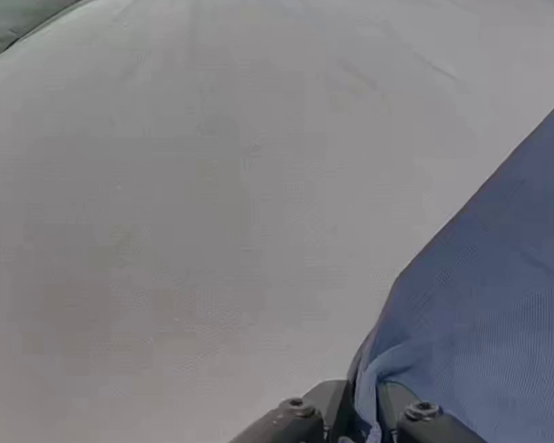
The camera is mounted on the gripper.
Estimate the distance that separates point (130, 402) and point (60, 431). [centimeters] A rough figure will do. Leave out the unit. 4
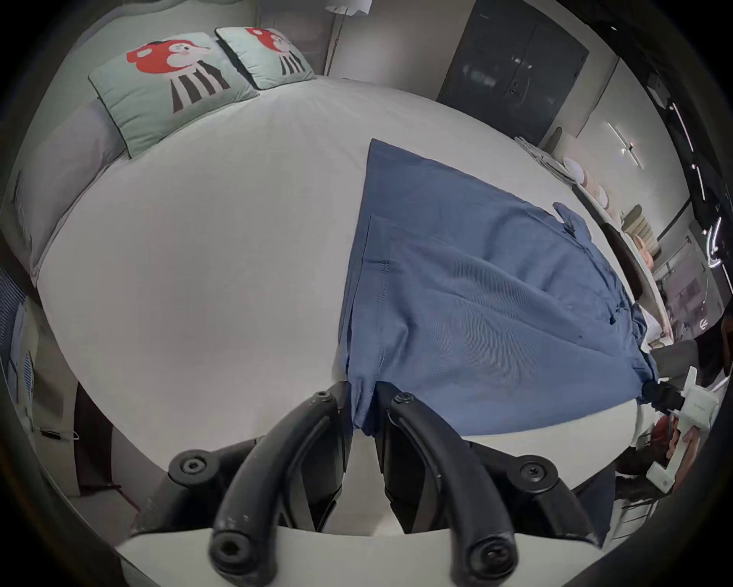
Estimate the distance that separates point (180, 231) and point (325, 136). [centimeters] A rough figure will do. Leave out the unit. 25
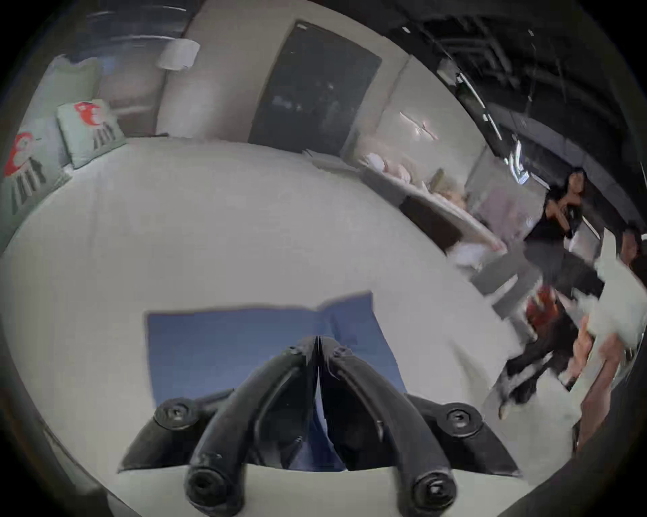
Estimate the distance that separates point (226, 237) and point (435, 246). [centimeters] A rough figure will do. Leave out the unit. 72
